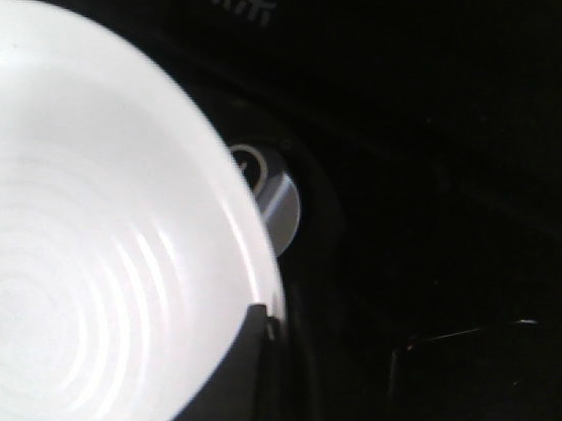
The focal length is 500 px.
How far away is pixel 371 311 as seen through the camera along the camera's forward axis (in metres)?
0.17

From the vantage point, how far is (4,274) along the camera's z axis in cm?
13.4

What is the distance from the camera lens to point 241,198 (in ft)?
0.39

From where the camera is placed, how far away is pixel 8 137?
5.22 inches

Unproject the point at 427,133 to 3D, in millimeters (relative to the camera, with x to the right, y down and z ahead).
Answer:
(49, -26, 167)

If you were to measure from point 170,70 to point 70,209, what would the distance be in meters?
0.07

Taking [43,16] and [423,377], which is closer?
[43,16]

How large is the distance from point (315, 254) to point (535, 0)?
0.11 m

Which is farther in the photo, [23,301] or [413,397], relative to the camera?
[413,397]

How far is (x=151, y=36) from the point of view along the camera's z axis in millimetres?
184

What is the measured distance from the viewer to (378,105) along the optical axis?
16.9 cm

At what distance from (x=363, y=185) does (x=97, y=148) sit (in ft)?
0.29

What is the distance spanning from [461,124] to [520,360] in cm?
7.9

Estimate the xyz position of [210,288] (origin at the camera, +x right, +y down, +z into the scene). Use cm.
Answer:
(-1.8, 2.0, 12.4)

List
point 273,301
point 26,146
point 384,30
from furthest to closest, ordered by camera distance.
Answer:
point 384,30, point 26,146, point 273,301

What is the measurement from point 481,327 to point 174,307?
0.10 metres

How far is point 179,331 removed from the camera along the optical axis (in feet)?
0.42

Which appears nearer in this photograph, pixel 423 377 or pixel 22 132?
pixel 22 132

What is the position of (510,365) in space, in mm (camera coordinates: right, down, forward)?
(75, 50, 165)

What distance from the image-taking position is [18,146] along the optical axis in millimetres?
133

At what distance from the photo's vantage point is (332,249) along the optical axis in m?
0.17

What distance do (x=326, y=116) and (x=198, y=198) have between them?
68 mm

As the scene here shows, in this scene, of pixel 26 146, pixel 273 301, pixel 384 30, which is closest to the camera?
pixel 273 301
